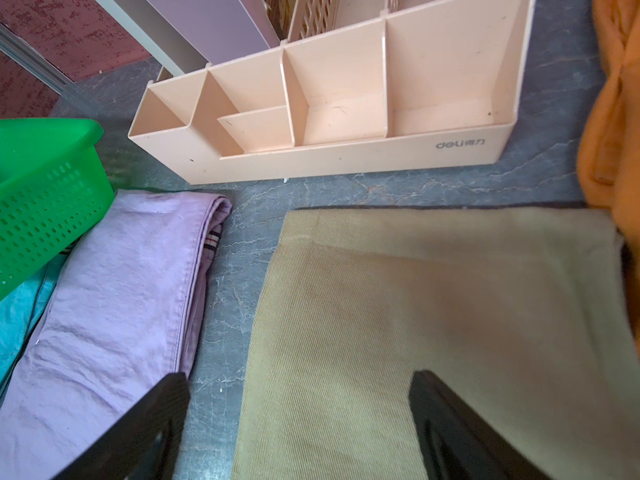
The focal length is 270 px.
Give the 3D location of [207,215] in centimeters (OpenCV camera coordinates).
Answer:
(-12.1, -2.5, 27.8)

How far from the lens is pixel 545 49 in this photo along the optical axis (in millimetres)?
256

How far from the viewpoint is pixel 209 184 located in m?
0.332

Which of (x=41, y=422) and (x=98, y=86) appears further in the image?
(x=98, y=86)

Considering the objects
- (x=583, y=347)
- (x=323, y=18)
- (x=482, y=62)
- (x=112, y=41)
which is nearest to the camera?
(x=583, y=347)

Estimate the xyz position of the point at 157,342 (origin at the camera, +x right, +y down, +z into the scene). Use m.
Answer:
(-0.156, 0.091, 0.244)

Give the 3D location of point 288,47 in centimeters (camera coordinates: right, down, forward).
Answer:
(-2.8, -15.1, 22.3)

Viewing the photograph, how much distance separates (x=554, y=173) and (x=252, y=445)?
28.8cm

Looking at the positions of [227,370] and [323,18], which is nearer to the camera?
[227,370]

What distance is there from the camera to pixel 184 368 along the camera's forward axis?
236 mm

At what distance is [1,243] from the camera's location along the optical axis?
248mm

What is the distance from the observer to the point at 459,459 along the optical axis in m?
0.072

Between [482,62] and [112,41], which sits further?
[112,41]

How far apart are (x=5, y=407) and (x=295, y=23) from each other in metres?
0.503

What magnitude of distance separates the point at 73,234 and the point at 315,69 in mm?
340

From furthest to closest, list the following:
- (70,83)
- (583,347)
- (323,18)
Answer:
(70,83)
(323,18)
(583,347)

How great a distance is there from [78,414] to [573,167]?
47.9 cm

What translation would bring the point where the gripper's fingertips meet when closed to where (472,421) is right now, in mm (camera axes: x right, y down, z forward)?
(50, -3, -16)

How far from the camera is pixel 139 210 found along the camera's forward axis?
32.2 centimetres

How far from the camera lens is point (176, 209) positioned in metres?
0.302

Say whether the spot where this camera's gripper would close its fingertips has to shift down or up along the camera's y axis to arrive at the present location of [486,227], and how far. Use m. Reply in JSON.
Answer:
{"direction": "up", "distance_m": 0.059}

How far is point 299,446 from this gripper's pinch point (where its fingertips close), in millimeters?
114

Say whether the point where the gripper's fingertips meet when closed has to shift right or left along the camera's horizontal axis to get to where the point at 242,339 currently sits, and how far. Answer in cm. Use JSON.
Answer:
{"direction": "left", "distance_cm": 6.5}

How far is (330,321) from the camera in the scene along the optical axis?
203 millimetres

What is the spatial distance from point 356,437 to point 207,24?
32.1 centimetres

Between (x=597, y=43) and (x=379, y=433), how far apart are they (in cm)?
33.2

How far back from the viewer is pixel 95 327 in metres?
0.279
